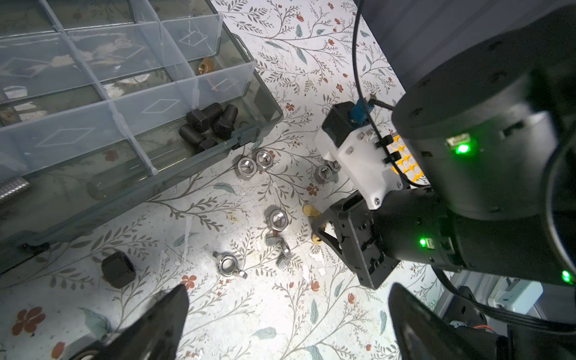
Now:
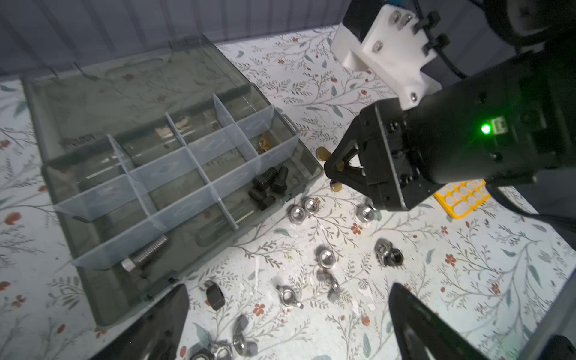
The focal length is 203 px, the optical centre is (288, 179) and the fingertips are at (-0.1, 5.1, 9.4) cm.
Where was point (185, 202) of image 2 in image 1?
[61, 123]
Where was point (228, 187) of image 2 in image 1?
[145, 117]
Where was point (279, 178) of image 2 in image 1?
[224, 118]
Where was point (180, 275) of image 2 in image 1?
[48, 239]
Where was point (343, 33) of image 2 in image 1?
out of view
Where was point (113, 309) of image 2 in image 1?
out of view
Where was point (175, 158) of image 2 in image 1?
[48, 55]
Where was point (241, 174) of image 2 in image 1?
[166, 100]
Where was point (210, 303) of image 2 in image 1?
[108, 278]
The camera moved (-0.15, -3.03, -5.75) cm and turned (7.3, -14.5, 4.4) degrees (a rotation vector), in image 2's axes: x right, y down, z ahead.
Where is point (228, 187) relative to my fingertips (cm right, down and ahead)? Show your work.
Match in image 1: (145, 117)
Lens distortion: small, but non-square pixels can throw off triangulation
Depth ~ 28.8 cm
Right of the camera = (x - centre x) * depth / focal length = (228 - 288) * 28.8 / 203 = -8.5 cm
Down from the camera = (y - centre y) * depth / focal length = (187 - 179) * 28.8 / 203 = 1.1 cm
From the fingertips = (right, down, depth) - fingertips = (-8.5, 1.1, 28.8) - (-0.1, 5.1, 9.4) = (-8.4, -4.0, 19.4) cm
Would closing now pinch that exact spot? no
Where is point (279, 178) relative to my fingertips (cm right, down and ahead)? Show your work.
Match in image 1: (224, 118)
Lens distortion: small, but non-square pixels can throw off triangulation
Depth ~ 31.6 cm
Right of the camera = (x - centre x) * depth / focal length = (279 - 288) * 31.6 / 203 = -1.4 cm
Down from the camera = (y - centre y) * depth / focal length = (178 - 179) * 31.6 / 203 = -0.2 cm
From the fingertips = (right, down, depth) - fingertips = (-1.4, -0.2, 31.6) - (-0.1, 5.1, 9.4) = (-1.3, -5.3, 22.2) cm
Would closing now pinch that exact spot? no
